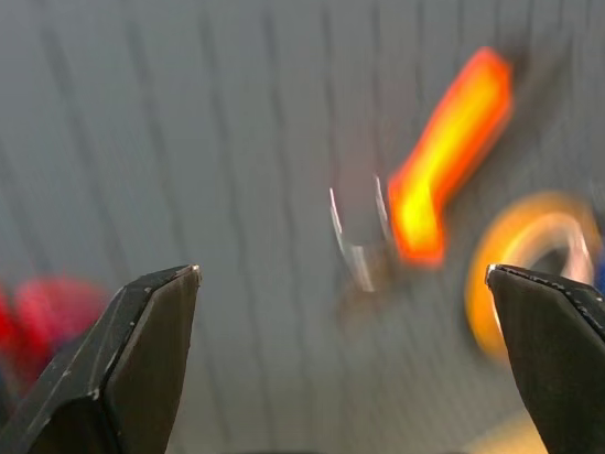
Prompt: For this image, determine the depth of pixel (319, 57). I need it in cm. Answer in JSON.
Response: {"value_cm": 17.5}

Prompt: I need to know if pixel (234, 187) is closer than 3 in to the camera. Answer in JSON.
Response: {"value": false}

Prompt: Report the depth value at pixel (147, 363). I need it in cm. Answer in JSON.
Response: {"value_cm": 7.3}

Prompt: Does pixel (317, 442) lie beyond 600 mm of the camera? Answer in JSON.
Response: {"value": false}

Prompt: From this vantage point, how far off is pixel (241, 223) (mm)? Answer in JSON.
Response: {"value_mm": 182}

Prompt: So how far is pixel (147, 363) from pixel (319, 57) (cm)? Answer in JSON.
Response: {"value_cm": 14.0}

